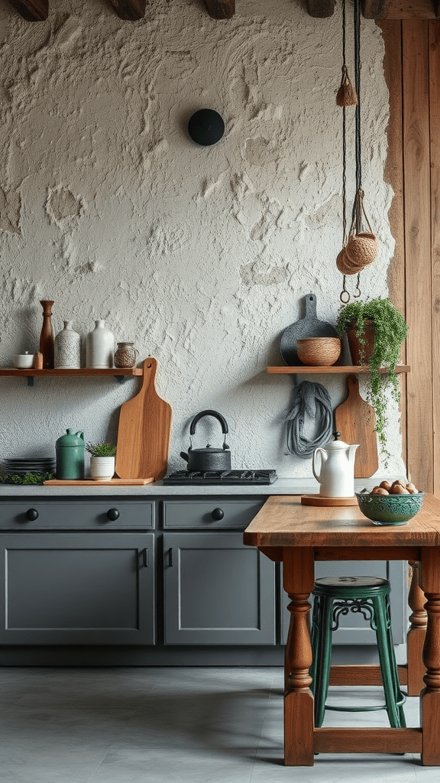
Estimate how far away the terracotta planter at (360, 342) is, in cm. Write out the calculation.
Opposite edges: (353, 320), (355, 365)
Physical size ≈ 24.4 cm
Size in pixels = √((355 − 353)² + (365 − 320)²) = 45 px
Focal length ≈ 820 px
Distance = focal length × physical size ÷ size in pixels = 820 × 24.4 ÷ 45 = 444.6 cm
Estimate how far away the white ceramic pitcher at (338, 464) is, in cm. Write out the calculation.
Opposite edges: (336, 431), (336, 497)
Physical size ≈ 28.4 cm
Size in pixels = 497 − 431 = 66 px
Distance = focal length × physical size ÷ size in pixels = 820 × 28.4 ÷ 66 = 352.8 cm
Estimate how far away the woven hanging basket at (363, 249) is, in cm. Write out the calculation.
Opposite edges: (362, 232), (362, 266)
Physical size ≈ 15.4 cm
Size in pixels = 266 − 232 = 34 px
Distance = focal length × physical size ÷ size in pixels = 820 × 15.4 ÷ 34 = 371.4 cm
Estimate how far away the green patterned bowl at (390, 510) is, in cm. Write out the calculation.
Opposite edges: (359, 506), (421, 506)
Physical size ≈ 22.0 cm
Size in pixels = 421 − 359 = 62 px
Distance = focal length × physical size ÷ size in pixels = 820 × 22.0 ÷ 62 = 291.0 cm
